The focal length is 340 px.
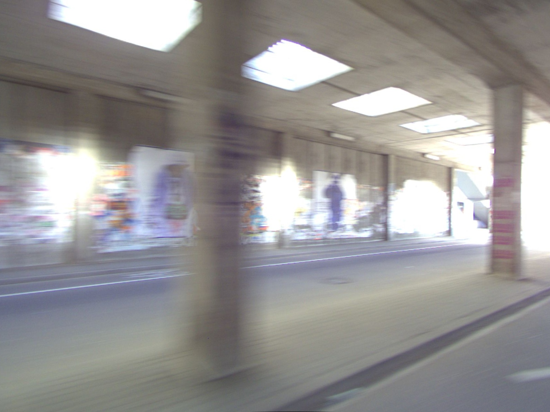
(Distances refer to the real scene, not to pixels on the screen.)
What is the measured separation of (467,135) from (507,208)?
8.88m

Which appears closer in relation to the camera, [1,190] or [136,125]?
[1,190]

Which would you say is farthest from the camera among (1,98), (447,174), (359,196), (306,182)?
(447,174)

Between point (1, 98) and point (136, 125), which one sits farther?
point (136, 125)

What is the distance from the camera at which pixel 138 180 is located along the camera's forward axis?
34.6 ft

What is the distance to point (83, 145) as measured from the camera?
953cm

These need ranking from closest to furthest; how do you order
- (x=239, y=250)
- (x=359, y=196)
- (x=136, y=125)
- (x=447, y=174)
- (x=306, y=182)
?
(x=239, y=250)
(x=136, y=125)
(x=306, y=182)
(x=359, y=196)
(x=447, y=174)

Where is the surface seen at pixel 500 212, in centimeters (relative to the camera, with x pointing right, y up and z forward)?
(495, -13, 713)

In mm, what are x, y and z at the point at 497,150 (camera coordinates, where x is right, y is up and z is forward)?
(4924, 1181, 7203)

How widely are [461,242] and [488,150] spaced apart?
11.0 meters

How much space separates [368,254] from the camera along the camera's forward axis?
12.1 meters

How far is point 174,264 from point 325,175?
318 inches

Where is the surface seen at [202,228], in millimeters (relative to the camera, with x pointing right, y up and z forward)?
(-574, -171, 2762)

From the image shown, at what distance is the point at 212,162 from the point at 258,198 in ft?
34.0

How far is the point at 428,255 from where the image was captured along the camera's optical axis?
11.5m

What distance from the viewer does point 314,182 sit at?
14976 mm

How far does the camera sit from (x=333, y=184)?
1567 centimetres

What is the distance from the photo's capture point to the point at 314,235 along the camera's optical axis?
1497 cm

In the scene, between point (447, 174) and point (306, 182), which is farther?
point (447, 174)

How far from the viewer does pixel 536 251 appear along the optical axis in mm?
12785

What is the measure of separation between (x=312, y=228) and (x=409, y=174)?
26.6ft

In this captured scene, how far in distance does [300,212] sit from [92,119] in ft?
26.8

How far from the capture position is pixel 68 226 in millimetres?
9441
